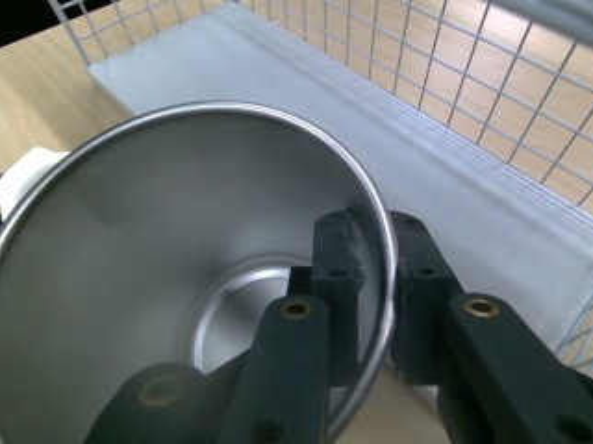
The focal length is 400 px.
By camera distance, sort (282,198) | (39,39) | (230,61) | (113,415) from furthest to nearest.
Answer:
(39,39) → (230,61) → (282,198) → (113,415)

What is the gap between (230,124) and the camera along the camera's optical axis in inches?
5.18

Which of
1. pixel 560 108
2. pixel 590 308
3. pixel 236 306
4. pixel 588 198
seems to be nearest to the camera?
pixel 236 306

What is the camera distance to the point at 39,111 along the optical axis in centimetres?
35.1

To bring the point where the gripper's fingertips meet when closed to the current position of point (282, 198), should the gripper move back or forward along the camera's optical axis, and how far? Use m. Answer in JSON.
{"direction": "forward", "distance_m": 0.049}

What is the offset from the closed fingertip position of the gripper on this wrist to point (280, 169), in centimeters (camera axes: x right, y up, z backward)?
(-2.4, 2.7, -3.2)

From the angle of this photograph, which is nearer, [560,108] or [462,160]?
[462,160]

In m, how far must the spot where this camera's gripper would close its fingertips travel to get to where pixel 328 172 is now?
0.028

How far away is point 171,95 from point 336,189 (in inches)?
10.02

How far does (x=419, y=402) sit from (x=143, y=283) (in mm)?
143

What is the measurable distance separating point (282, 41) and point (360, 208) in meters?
0.306

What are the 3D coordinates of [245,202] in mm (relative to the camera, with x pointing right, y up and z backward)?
(-20, 8, -165)

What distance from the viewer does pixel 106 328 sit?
0.462 ft

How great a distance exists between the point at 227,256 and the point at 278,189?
0.043 metres

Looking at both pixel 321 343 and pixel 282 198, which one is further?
pixel 282 198

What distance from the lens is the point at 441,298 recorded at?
0.077m

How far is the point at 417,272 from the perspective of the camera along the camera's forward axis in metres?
0.080

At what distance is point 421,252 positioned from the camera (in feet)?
0.286

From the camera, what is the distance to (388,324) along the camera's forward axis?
0.083 m

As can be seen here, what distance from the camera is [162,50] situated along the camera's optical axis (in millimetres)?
371

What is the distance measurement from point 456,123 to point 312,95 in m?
0.116

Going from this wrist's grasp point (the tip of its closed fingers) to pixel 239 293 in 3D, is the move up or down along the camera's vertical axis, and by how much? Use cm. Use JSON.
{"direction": "down", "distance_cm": 2.4}

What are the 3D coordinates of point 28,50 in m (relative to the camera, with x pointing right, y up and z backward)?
(-0.255, 0.164, -0.405)

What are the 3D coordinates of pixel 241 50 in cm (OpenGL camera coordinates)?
(-4.8, 15.3, -36.4)

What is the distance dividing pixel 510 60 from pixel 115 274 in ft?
1.173

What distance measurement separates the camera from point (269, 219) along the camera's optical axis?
170 mm

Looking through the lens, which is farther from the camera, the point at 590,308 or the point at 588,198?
the point at 588,198
